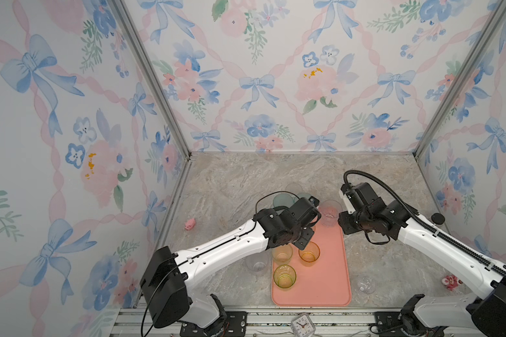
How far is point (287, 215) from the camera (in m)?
0.597
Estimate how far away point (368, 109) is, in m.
1.093
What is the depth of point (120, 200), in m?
0.773
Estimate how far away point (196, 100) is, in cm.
106.0
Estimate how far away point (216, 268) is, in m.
0.465
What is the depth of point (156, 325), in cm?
42.0
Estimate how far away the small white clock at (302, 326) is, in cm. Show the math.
Edges: (292, 332), (313, 321)
Actual size ≈ 7.2 cm
Size in pixels = √((313 - 292)² + (332 - 321)²) = 24 px
Focal length ≈ 240 px
Distance = focal length · actual size / size in pixels = 240 · 7.2 / 24 = 72.0 cm
